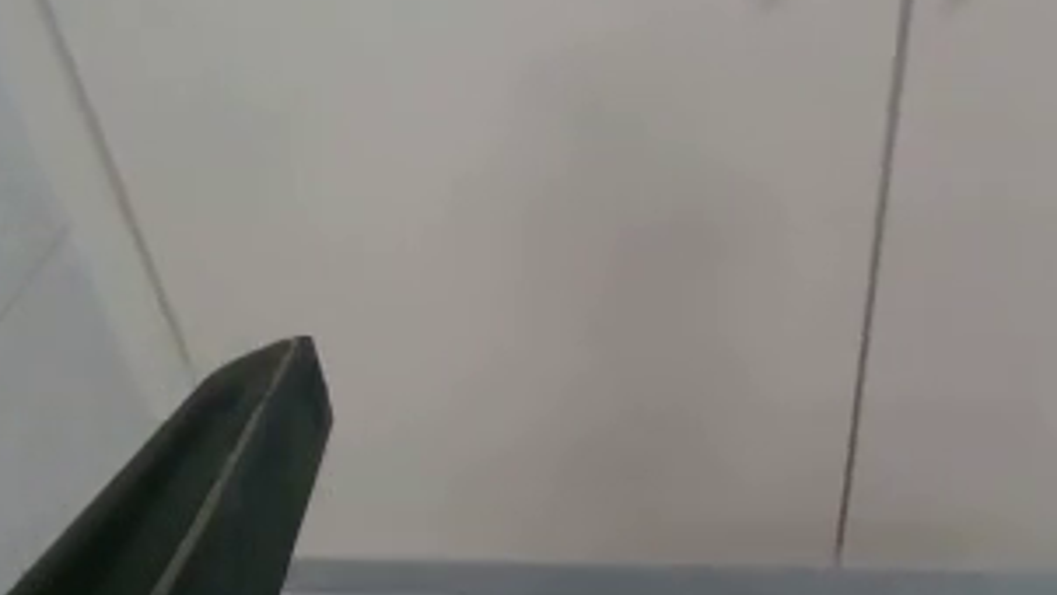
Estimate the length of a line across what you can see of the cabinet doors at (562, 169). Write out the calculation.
Actual size ≈ 37.6 cm
Edge pixels: (120, 169), (880, 169)
Apparent size = 880 − 120 = 760 px
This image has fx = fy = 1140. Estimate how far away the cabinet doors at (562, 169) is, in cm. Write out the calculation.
Depth = focal length × actual size / apparent size = 1140 × 37.6 / 760 = 56.4 cm
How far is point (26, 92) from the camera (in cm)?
53.2
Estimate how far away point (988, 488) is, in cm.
71.2
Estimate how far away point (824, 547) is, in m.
0.749
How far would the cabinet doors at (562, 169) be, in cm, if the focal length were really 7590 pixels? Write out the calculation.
Depth = focal length × actual size / apparent size = 7590 × 37.6 / 760 = 375.5 cm
